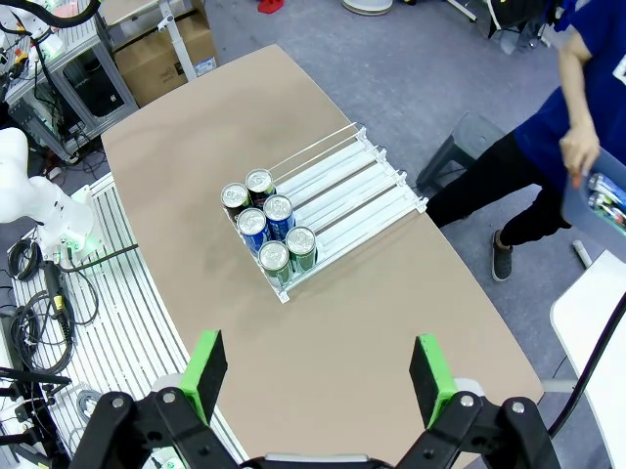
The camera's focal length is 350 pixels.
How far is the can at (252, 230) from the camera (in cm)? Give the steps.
Physical span ≈ 4.6 cm
Opposite edges: (243, 236), (266, 224)
Span in the image = √((266 - 243)² + (236 - 224)²) = 26 px
Distance = focal length × physical span / span in the image = 350 × 4.6 / 26 = 61.9 cm
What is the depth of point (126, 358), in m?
0.788
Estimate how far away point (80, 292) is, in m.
0.849
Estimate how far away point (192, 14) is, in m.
1.795
